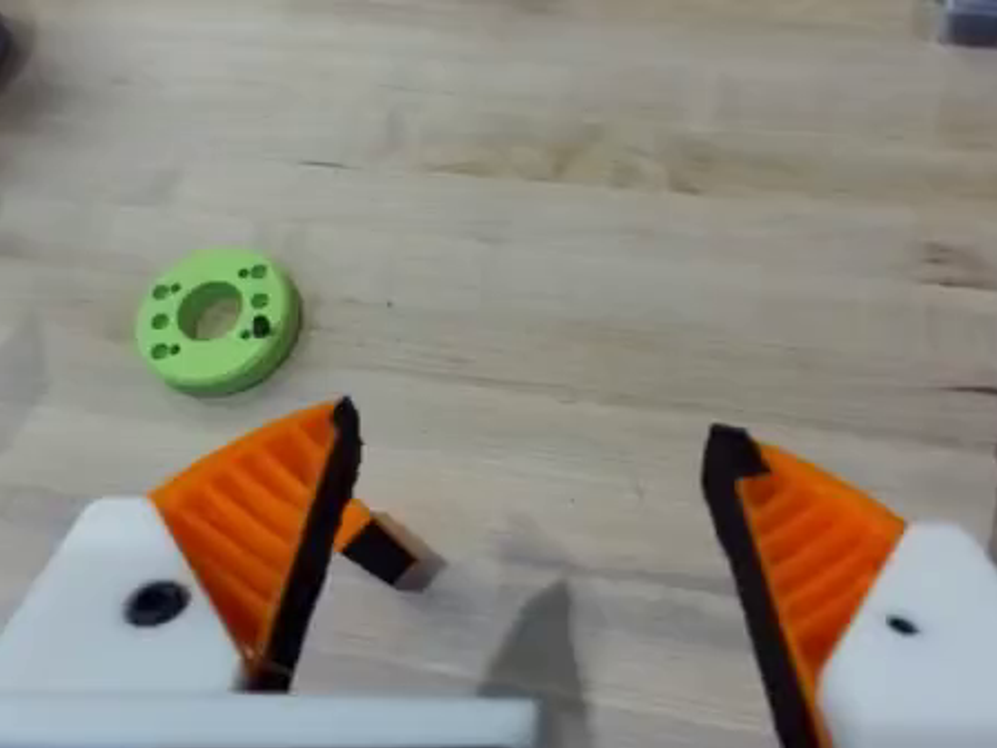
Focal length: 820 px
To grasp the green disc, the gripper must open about 87 mm.
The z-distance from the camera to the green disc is 472 mm.
